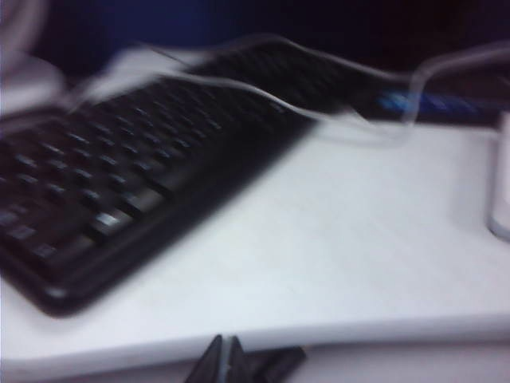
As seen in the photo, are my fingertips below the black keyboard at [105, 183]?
Yes.
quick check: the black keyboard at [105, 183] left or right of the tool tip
Left.
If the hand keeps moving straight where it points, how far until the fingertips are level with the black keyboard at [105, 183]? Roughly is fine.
12 cm.
